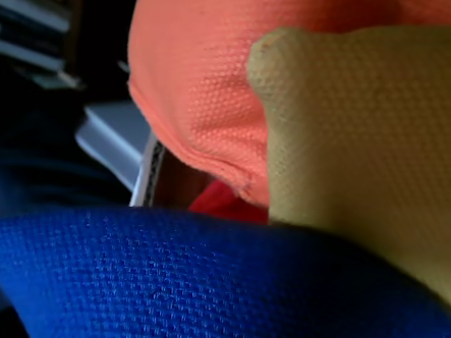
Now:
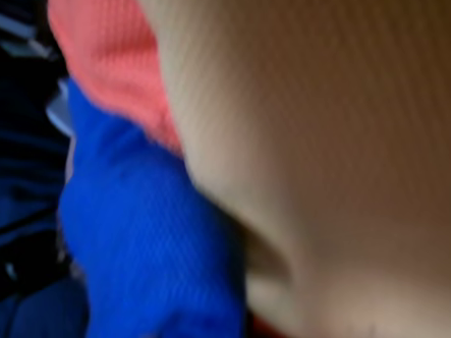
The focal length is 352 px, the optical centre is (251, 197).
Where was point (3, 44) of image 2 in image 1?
[35, 78]
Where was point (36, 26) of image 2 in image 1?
[64, 60]
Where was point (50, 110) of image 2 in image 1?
[79, 136]
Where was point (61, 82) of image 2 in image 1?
[88, 109]
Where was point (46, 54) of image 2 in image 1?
[74, 84]
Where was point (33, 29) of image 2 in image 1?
[61, 61]
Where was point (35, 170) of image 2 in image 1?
[68, 195]
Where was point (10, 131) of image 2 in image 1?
[44, 159]
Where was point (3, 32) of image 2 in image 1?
[35, 66]
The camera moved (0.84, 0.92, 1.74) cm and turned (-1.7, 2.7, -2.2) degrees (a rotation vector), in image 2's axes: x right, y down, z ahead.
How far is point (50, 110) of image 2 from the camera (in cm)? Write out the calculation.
Match in image 1: (79, 136)
Lens distortion: small
With the camera's turn undone = (79, 136) rotated by (1.7, -2.7, 2.2) degrees = (60, 116)
Parallax in x = 60 − 50 = 10 px
Pixels from centre = 60 − 251 = -191 px
Depth = (focal length × move right − pixels from centre × move ahead) / parallax = (352 × 0.84 − (-191) × 1.74) / 10 = (295.68 − (-332.34)) / 10 = 628.02 / 10 = 62.8 cm
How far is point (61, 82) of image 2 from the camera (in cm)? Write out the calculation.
Match in image 1: (88, 109)
Lens distortion: small
With the camera's turn undone = (88, 109) rotated by (1.7, -2.7, 2.2) degrees = (70, 89)
Parallax in x = 70 − 61 = 9 px, too small to triangulate
Depth ≈ 67.4 cm
